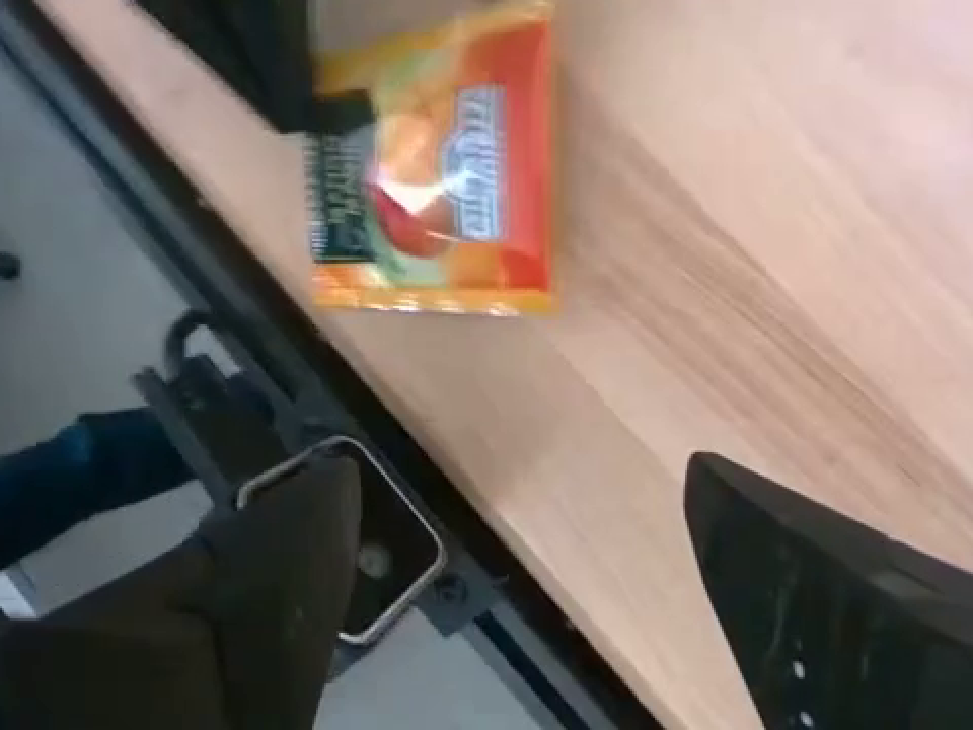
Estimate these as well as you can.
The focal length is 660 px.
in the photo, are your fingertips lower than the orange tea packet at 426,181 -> yes
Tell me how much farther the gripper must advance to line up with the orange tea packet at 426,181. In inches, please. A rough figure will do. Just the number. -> 3
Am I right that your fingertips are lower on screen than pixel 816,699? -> no
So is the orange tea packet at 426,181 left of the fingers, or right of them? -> left
